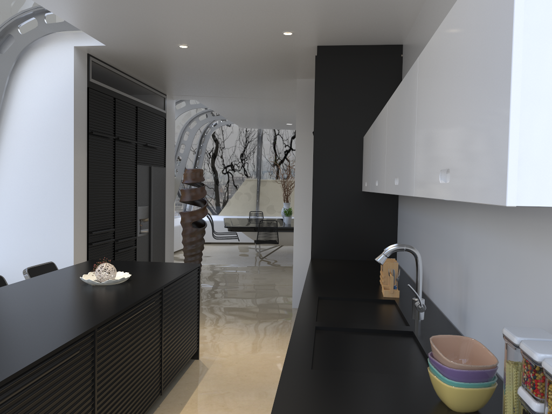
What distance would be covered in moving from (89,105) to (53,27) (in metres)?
0.81

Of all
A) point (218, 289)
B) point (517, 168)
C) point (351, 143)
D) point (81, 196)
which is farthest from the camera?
point (218, 289)

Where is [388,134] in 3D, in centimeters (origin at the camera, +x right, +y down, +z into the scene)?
(61, -39, 258)

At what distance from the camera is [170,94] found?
7154mm

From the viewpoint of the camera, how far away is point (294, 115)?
9.01 meters

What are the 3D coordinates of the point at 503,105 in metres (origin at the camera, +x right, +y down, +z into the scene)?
(0.42, -0.19, 0.88)

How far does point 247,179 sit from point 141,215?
653 cm

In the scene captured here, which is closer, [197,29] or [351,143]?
[197,29]

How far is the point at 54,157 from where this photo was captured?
4818 millimetres

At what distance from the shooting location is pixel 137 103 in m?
6.22

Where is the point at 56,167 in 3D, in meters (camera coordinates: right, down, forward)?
(-2.22, -0.40, 4.82)

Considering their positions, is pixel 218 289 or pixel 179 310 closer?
pixel 179 310

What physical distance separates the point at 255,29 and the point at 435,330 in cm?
295

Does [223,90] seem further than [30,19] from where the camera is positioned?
Yes

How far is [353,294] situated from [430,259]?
1.77ft

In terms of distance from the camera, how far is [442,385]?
1.48 metres

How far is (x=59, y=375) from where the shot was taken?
2.03m

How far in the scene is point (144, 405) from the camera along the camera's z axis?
301cm

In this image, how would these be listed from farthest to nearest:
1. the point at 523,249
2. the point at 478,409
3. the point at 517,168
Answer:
the point at 523,249 → the point at 478,409 → the point at 517,168

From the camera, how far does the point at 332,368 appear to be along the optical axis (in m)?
1.88

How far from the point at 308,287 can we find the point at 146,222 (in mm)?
3911

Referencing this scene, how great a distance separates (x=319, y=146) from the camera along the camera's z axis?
4.59m

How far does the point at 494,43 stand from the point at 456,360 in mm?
1092
